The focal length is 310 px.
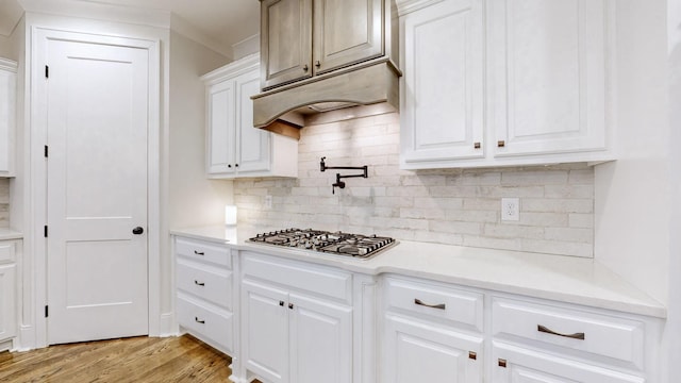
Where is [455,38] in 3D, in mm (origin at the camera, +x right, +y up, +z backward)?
(590, 780, -1559)

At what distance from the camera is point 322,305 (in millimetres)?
1579

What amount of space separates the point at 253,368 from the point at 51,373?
4.61ft

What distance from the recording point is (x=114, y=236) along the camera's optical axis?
8.13ft

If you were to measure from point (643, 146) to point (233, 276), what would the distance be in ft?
6.97

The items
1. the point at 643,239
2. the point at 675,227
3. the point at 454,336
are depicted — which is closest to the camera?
the point at 675,227

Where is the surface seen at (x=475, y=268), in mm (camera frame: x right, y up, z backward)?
(600, -344, -1359)

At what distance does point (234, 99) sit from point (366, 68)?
4.61 feet

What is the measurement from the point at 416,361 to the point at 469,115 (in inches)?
46.7

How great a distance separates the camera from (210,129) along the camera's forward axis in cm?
281

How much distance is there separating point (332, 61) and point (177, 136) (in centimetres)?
164

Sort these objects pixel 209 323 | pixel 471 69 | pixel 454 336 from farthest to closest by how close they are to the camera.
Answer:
pixel 209 323 > pixel 471 69 > pixel 454 336

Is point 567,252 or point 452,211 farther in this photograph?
point 452,211

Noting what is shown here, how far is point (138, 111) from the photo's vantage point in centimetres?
254

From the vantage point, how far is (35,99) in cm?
233

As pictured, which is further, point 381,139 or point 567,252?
point 381,139

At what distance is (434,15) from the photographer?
1.62 metres

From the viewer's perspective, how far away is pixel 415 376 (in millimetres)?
1345

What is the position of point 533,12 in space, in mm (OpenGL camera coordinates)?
(866, 804, -1368)

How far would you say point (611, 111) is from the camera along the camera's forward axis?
1.23m

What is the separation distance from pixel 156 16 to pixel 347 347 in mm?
2926

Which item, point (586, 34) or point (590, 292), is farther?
point (586, 34)

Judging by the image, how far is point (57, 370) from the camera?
6.79 feet
